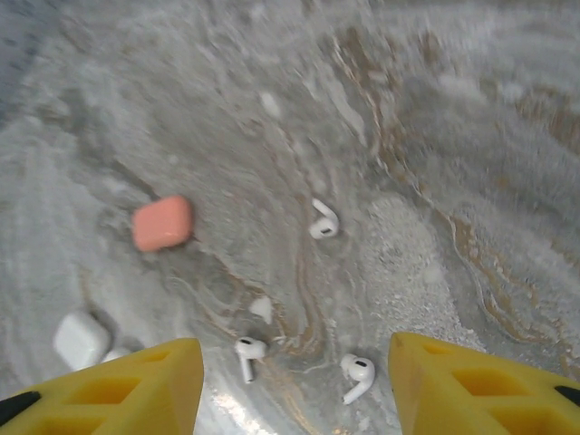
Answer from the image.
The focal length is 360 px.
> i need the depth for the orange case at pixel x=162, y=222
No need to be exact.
31 cm
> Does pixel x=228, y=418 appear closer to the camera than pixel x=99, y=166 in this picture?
Yes
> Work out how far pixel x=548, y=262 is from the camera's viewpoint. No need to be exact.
21 cm
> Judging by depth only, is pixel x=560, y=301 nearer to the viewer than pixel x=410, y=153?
Yes
